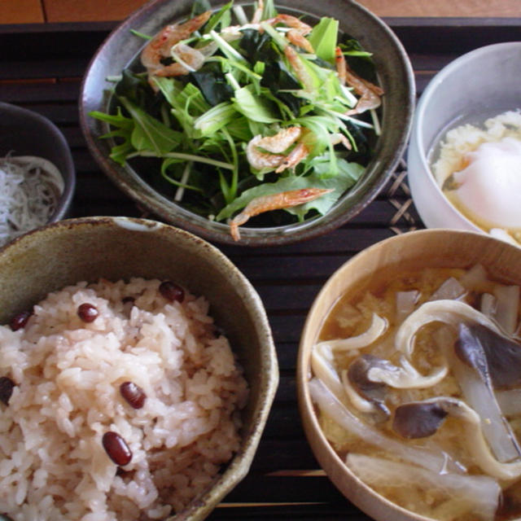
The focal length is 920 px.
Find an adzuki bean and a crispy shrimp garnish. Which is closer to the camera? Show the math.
Adzuki bean: at (116, 448), depth ≈ 28.6 cm
Crispy shrimp garnish: at (274, 205), depth ≈ 34.1 cm
Comparison: 28.6 < 34.1
Answer: adzuki bean
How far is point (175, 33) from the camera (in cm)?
36.5
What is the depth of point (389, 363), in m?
0.311
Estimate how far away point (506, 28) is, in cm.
42.1
